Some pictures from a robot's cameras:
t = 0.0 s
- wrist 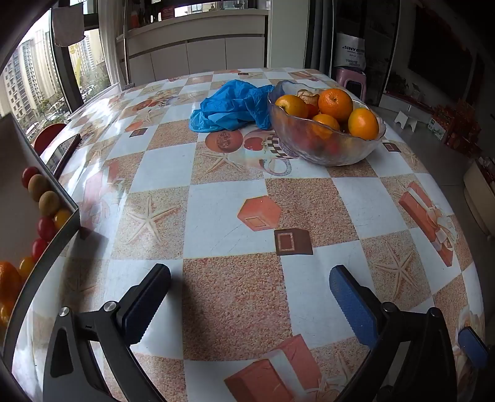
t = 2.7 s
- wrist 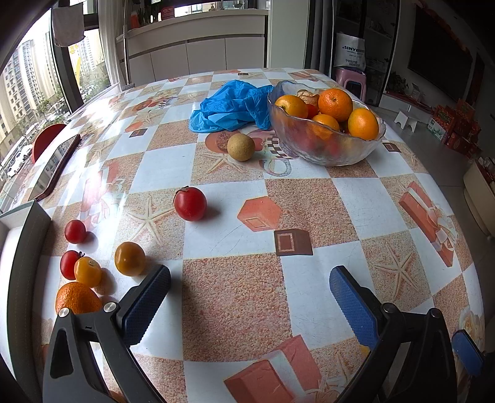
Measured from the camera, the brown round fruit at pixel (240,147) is 0.162 meters away.
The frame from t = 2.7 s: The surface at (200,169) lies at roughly 0.170 meters from the camera.
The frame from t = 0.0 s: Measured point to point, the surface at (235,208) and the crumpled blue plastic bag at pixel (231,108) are 0.129 meters apart.
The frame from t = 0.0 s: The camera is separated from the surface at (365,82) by 1.110 meters.
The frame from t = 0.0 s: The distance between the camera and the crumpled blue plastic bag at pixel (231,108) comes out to 0.196 meters.
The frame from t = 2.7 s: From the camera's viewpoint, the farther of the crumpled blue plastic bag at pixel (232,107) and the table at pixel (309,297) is the crumpled blue plastic bag.
